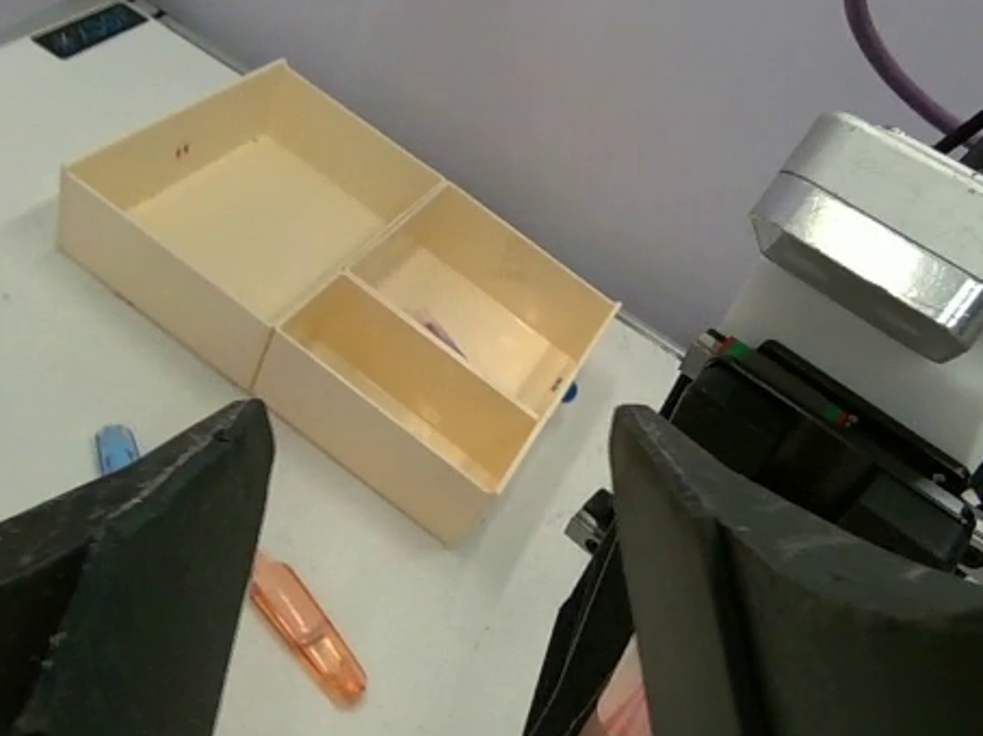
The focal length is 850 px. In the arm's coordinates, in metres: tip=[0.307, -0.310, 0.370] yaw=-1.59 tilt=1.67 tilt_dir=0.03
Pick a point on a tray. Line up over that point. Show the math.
Tray: pixel (159, 280)
Where the gripper would land: below the picture
Error right in the picture ≈ -0.086 m
Error up in the picture ≈ 0.303 m
Picture right, in the arm's axes = (cos(yaw), sin(yaw)) = (cos(-1.59), sin(-1.59)) = (-0.019, -1.000)
Picture up, in the arm's axes = (-sin(yaw), cos(yaw)) = (1.000, -0.019)
Move = error right × picture right + error up × picture up = -0.086 × (-0.019, -1.000) + 0.303 × (1.000, -0.019) = (0.305, 0.080) m
Target = tip + move = (0.307, -0.310) + (0.305, 0.080) = (0.612, -0.230) m
Distance to move = √(0.305² + 0.080²) = 0.315 m
Lined up before the move (within 0.02 m)? 0.315 ≥ 0.02, so no
